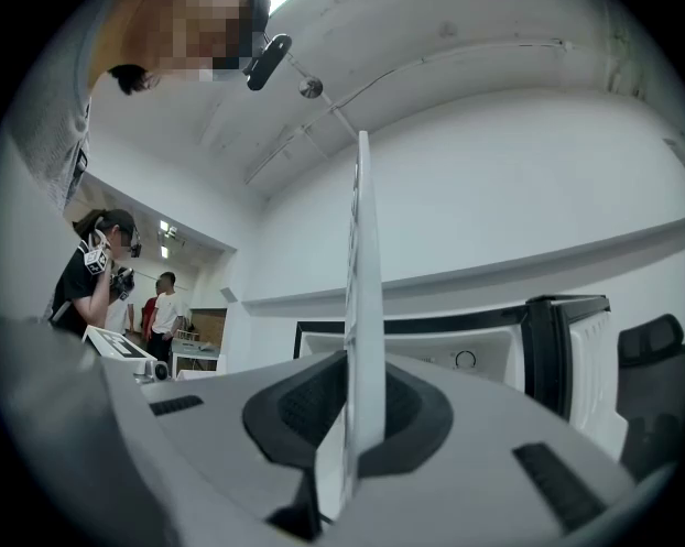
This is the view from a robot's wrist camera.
- the point at (268, 325) distance to camera: 5.4 feet.
- estimated depth of the point at (344, 183): 4.7 feet.
- sensor-to-point at (264, 282) distance: 5.6 feet.
